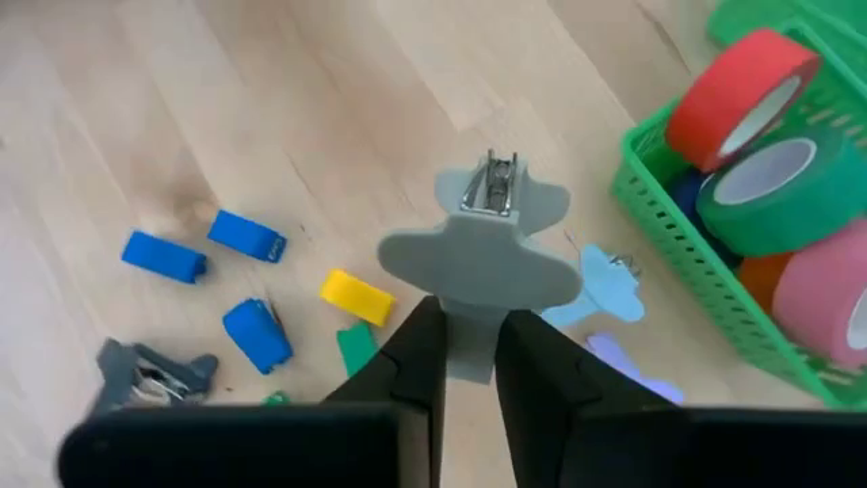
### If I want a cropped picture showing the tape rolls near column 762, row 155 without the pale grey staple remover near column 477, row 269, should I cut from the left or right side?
Left

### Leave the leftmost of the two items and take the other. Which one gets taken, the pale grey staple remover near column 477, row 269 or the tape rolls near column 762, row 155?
The tape rolls

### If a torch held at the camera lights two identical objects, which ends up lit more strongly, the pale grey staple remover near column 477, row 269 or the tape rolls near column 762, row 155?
The pale grey staple remover

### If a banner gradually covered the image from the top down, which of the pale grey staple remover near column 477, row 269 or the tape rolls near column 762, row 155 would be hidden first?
The tape rolls

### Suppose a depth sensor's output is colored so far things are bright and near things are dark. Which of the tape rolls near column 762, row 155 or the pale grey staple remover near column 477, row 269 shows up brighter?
The tape rolls

